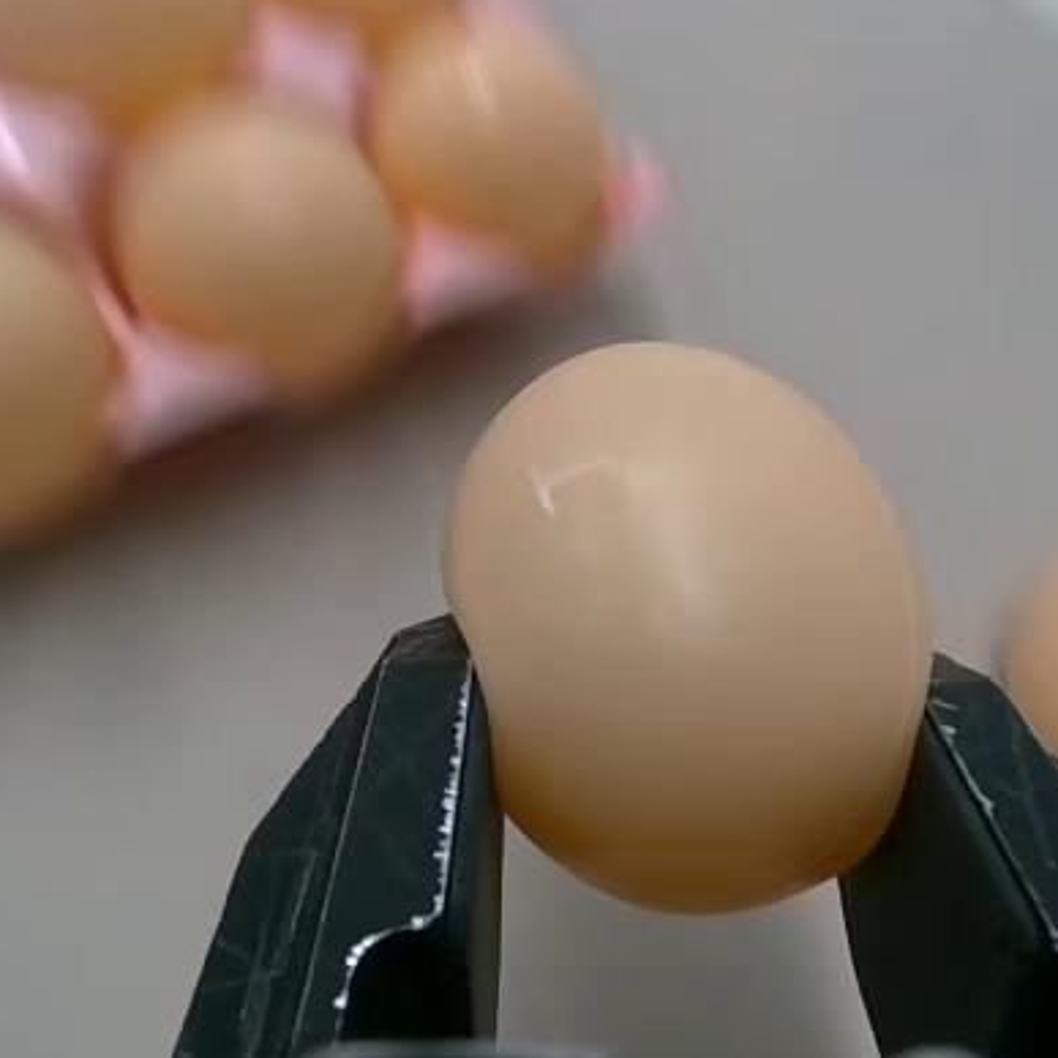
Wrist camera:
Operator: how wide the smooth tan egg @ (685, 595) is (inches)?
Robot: 1.3 in
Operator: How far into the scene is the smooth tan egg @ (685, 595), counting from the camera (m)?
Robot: 0.071 m
